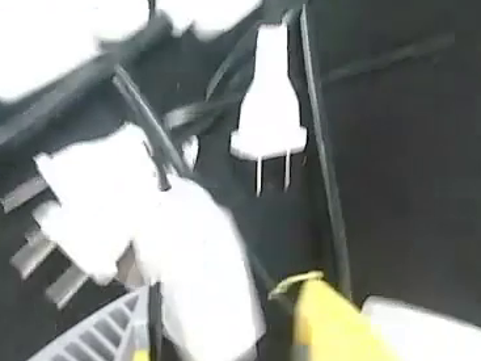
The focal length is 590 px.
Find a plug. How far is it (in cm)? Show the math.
Pixel: (269, 133)
Opposite edges: (242, 102), (300, 116)
Size in the image = √((300 − 242)² + (116 − 102)²) = 60 px
Actual size ≈ 2.0 cm
Distance = focal length × actual size ÷ size in the image = 590 × 2.0 ÷ 60 = 19.7 cm
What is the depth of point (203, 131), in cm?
20.1
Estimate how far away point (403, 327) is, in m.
0.221
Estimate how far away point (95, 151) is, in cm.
17.7
